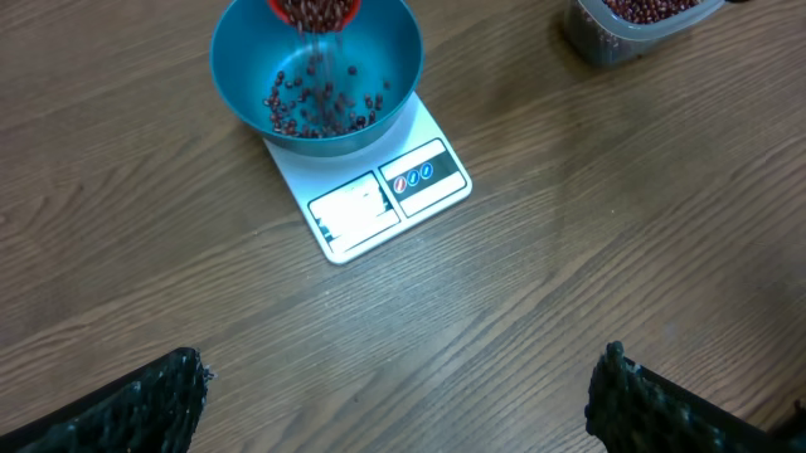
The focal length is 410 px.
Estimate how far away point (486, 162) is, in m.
0.41
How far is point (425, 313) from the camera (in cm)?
36.3
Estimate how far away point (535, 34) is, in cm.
46.5
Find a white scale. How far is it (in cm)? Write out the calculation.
Position in the image: (368, 193)
Edges: (299, 205), (439, 131)
Span in the image = √((439 − 299)² + (205 − 131)²) = 158 px
Real span ≈ 15.0 cm
Distance from the camera = focal length × real span / span in the image = 410 × 15.0 / 158 = 38.9 cm
